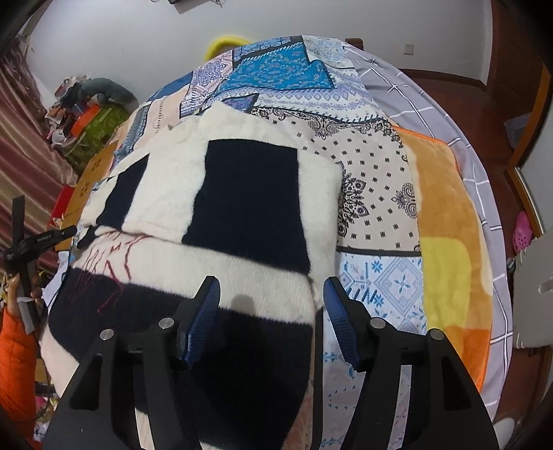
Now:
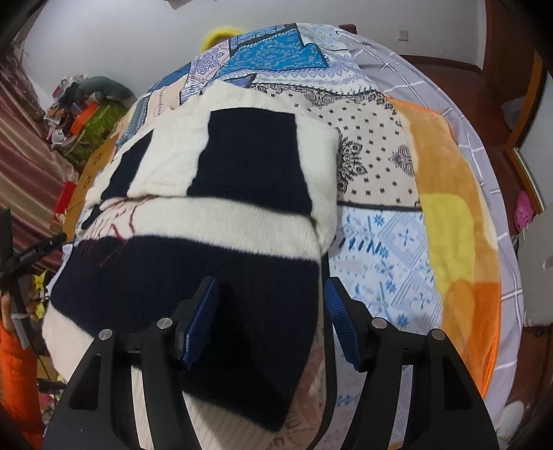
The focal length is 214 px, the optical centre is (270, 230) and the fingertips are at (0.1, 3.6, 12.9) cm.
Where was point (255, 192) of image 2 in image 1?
[252, 248]
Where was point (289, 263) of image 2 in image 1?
[284, 327]
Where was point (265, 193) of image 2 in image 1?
[262, 249]
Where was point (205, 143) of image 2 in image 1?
[201, 182]
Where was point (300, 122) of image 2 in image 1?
[302, 159]
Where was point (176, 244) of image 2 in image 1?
[172, 301]
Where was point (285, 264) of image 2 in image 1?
[280, 327]
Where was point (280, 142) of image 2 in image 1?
[280, 183]
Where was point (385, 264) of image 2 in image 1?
[379, 313]
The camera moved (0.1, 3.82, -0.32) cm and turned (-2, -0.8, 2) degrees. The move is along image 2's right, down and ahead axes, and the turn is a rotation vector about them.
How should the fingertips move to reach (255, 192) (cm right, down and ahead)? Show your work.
Same point in image 1: (252, 248)
Lens distortion: small
Without the rotation = (252, 248) rotated by (2, 0.8, -2) degrees = (256, 241)
Parallax in y = 241 − 192 = 49 px
Pixels from centre = 241 − 230 = 11 px
Depth = (focal length × move down − pixels from centre × move ahead) / parallax = (214 × 3.82 − 11 × (-0.32)) / 49 = (817.48 − (-3.52)) / 49 = 821 / 49 = 16.8 cm
Right of the camera = (x − centre x) × depth / focal length = (255 − 270) × 16.8 / 214 = -1.2 cm
Down from the camera = (y − centre y) × depth / focal length = (192 − 230) × 16.8 / 214 = -3.0 cm
From the fingertips = (right, down, depth) − fingertips = (-1.2, -3.0, 16.8) − (0.1, 3.6, 12.9) = (-1.3, -6.6, 3.9) cm
Between the fingers? no
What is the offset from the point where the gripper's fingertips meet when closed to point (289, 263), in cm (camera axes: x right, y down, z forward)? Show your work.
Same point in image 1: (284, 327)
Lens distortion: too large to triangulate
Depth ≈ 13.5 cm
Right of the camera = (x − centre x) × depth / focal length = (289 − 270) × 13.5 / 214 = 1.2 cm
Down from the camera = (y − centre y) × depth / focal length = (263 − 230) × 13.5 / 214 = 2.1 cm
From the fingertips = (right, down, depth) − fingertips = (1.2, 2.1, 13.5) − (0.1, 3.6, 12.9) = (1.1, -1.5, 0.6) cm
Between the fingers? maybe
